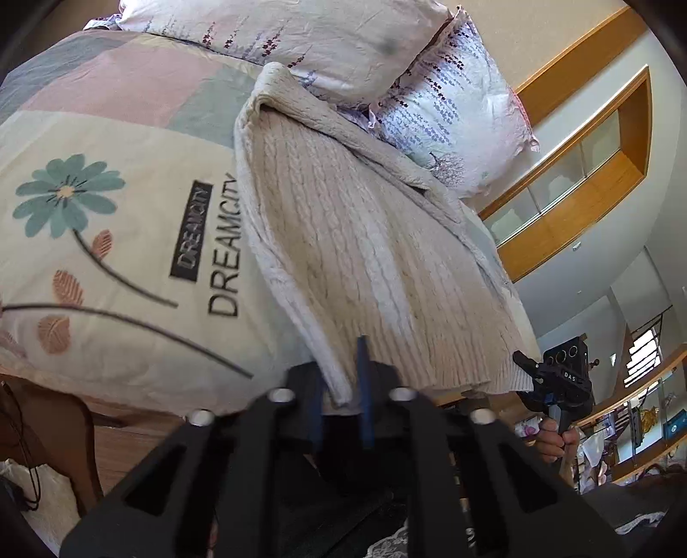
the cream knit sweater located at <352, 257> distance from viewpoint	17.7 cm
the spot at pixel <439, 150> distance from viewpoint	53.3 cm
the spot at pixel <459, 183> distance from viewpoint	61.4 cm
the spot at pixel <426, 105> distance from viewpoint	44.9 cm
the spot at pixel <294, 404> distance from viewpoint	7.7 cm
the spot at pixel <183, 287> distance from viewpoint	9.9 cm
